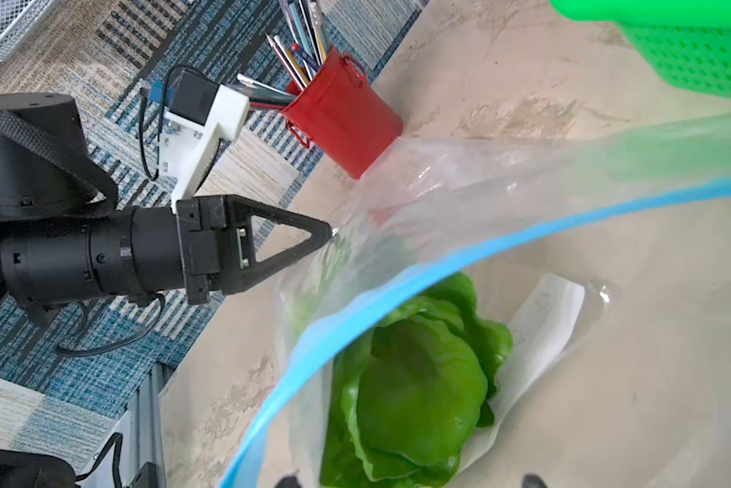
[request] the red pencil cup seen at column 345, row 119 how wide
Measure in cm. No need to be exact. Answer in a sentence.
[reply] The estimated width of the red pencil cup seen at column 345, row 119 is 10 cm.
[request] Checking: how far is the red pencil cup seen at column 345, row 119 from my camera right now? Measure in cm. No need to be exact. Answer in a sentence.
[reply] The red pencil cup seen at column 345, row 119 is at a depth of 49 cm.
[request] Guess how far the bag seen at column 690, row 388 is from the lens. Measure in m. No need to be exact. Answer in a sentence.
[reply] The depth of the bag seen at column 690, row 388 is 0.19 m.
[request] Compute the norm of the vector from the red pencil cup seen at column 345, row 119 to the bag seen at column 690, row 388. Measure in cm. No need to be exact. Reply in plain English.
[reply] Straight-line distance, the red pencil cup seen at column 345, row 119 to the bag seen at column 690, row 388: 40 cm.
